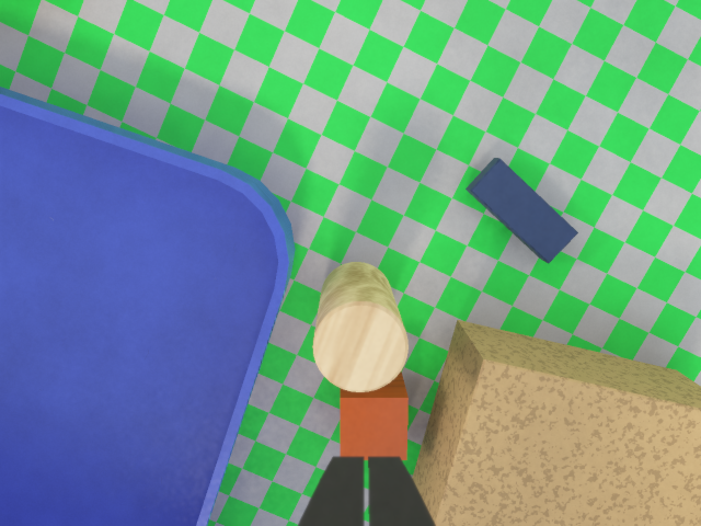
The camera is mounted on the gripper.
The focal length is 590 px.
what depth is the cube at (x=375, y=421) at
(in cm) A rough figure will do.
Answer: 28 cm.
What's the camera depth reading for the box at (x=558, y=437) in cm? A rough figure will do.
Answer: 25 cm.
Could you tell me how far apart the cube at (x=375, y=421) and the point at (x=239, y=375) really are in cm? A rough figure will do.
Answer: 8 cm.
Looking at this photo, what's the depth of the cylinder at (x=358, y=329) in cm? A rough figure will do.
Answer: 22 cm.
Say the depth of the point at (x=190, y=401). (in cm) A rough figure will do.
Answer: 30 cm.
